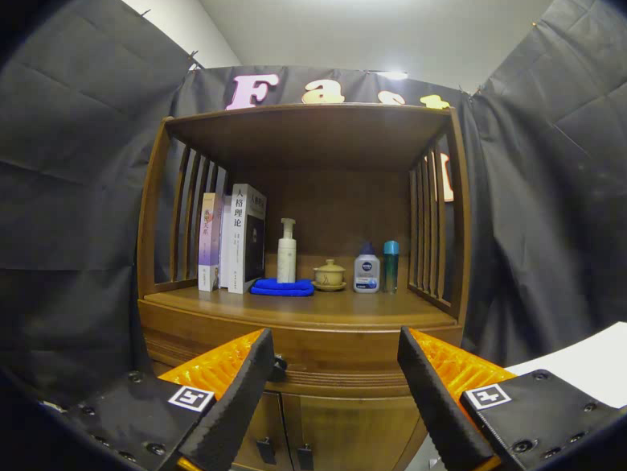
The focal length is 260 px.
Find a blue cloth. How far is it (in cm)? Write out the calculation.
Position in the image: (267, 287)
Edge pixels: (251, 286), (313, 288)
Size in pixels = sqrt((313 - 251)^2 + (288 - 286)^2) = 62 px
Physical size: about 13.7 cm
Depth = focal length * physical size / size in pixels = 260 * 13.7 / 62 = 57.5 cm
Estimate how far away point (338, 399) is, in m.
0.34
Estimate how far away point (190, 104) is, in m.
1.17
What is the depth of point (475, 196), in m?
1.22
